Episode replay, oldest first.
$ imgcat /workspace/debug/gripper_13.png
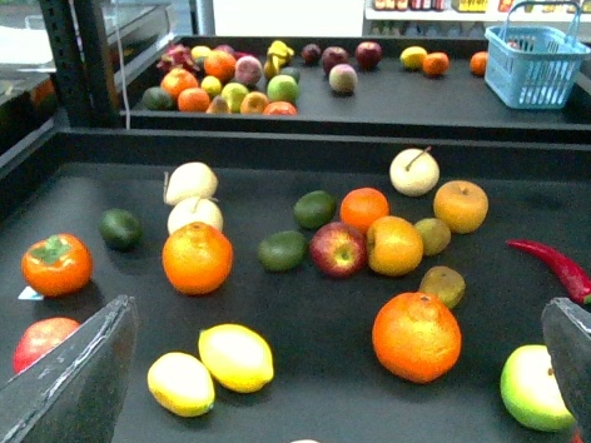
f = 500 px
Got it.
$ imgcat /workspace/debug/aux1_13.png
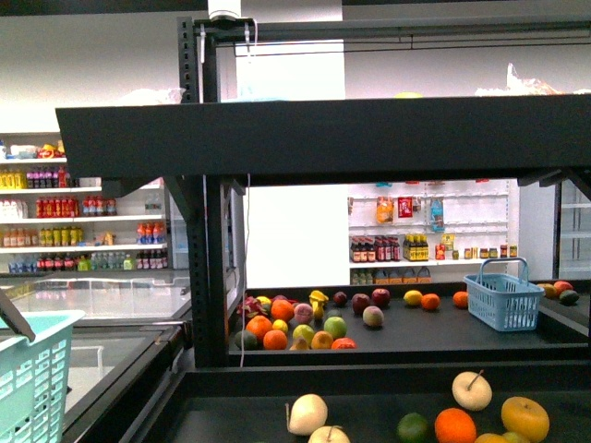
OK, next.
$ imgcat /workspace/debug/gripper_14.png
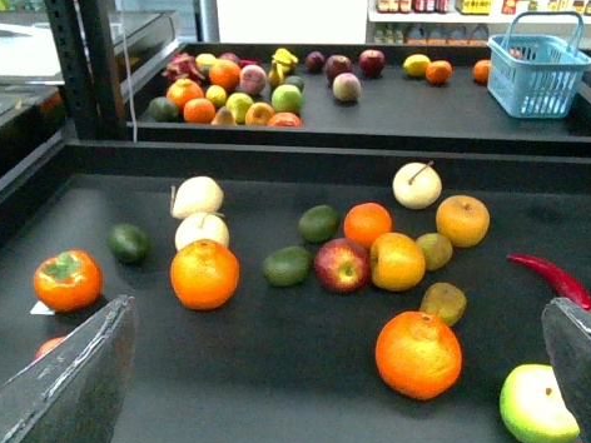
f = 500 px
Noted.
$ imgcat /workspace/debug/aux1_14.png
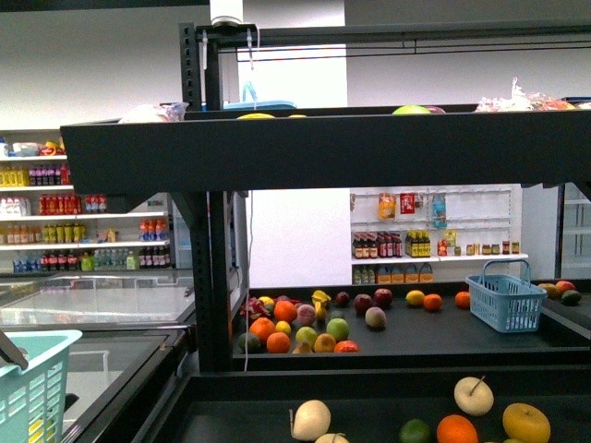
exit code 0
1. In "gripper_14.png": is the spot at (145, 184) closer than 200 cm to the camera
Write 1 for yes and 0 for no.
1
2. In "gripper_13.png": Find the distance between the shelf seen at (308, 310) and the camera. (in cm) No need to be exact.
about 71 cm
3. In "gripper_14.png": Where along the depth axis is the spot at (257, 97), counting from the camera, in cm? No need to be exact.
about 155 cm
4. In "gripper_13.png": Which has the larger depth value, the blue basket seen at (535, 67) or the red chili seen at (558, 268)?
the blue basket
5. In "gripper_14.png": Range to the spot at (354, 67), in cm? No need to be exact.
about 179 cm
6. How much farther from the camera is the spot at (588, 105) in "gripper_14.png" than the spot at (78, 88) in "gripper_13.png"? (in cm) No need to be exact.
29 cm
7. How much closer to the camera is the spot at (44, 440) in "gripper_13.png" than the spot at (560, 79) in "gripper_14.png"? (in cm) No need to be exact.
125 cm
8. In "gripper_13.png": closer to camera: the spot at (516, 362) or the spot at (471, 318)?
the spot at (516, 362)
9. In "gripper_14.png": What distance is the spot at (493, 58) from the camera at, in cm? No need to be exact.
about 150 cm
